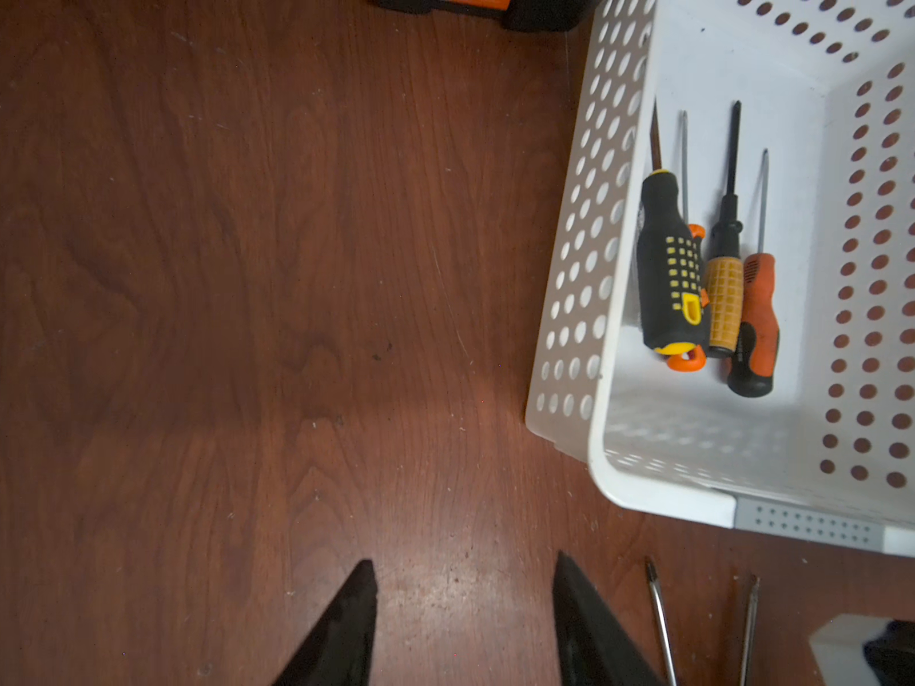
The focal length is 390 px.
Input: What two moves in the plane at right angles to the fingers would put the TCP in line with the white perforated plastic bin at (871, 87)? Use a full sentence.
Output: To center the white perforated plastic bin on the tool axis, the gripper moves 27.3 centimeters to the right and 11.9 centimeters up.
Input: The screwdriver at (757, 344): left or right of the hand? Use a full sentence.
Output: With respect to the fingers, the screwdriver at (757, 344) is located on the right.
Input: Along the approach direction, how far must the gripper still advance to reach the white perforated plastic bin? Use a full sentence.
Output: The white perforated plastic bin lies ahead of the gripper tips, along the gripper axis, by 24.0 centimeters.
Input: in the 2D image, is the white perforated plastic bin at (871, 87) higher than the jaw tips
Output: Yes.
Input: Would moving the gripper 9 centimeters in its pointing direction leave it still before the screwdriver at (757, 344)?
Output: yes
